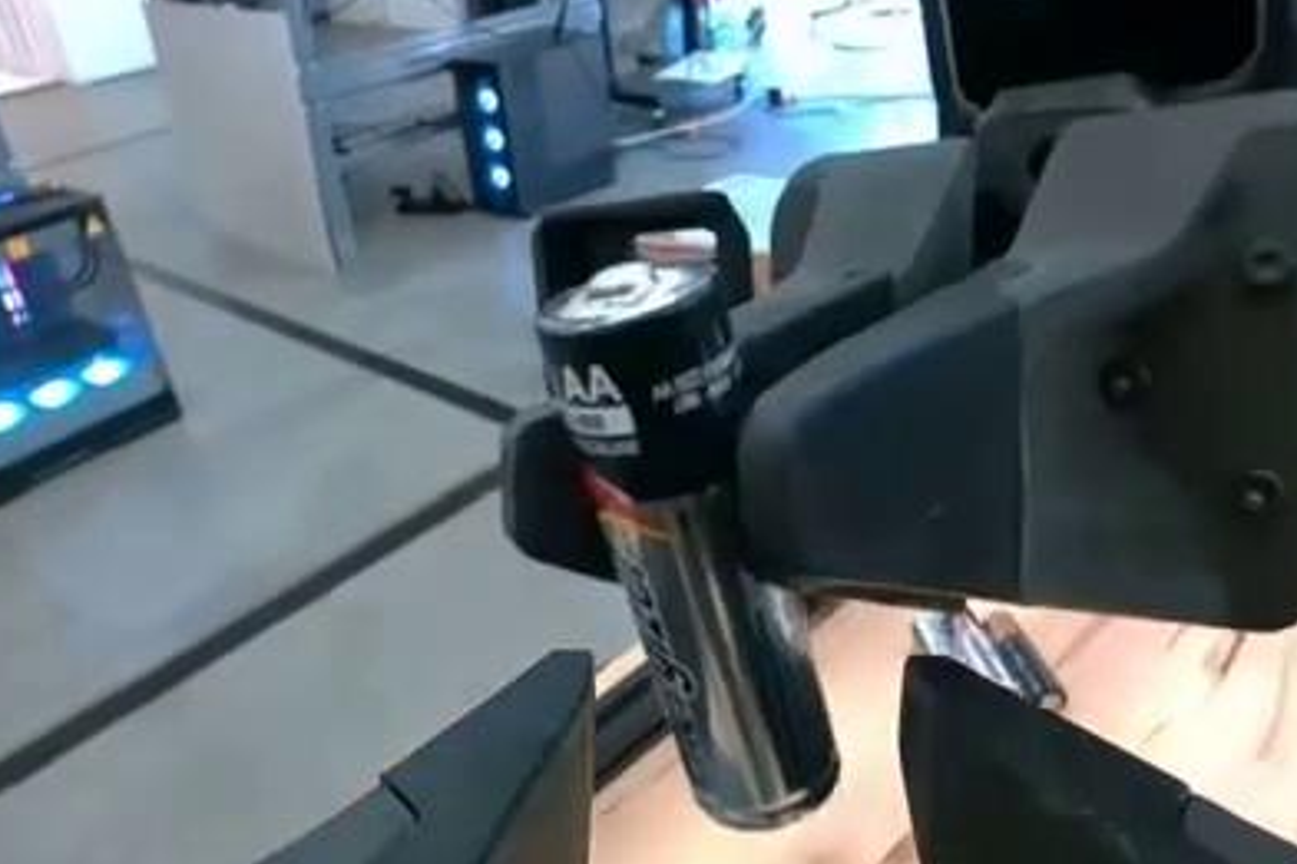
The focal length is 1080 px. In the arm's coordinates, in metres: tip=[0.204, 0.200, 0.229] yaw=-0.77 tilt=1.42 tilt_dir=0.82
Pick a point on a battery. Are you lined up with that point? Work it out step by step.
Battery: pixel (636, 342)
Spot straight below the gripper: (758, 706)
Offset right in the image ≈ -0.007 m
Offset up in the image ≈ -0.009 m, after correcting for the viewing angle (in raw pixels, the point is above the landing spot)
Image right, in the arm's axes = (cos(yaw), sin(yaw)) = (cos(-0.77), sin(-0.77)) = (0.718, -0.696)
Image up, in the arm's axes = (-sin(yaw), cos(yaw)) = (0.696, 0.718)
Move = offset right × image right + offset up × image up = -0.007 × (0.718, -0.696) + (-0.009) × (0.696, 0.718) = (-0.011, -0.002) m
New position = tip + move = (0.204, 0.200) + (-0.011, -0.002) = (0.193, 0.198) m
Distance to move = √((-0.011)² + (-0.002)²) = 0.011 m
Lined up (within 0.02 m)? 0.011 < 0.02, so yes
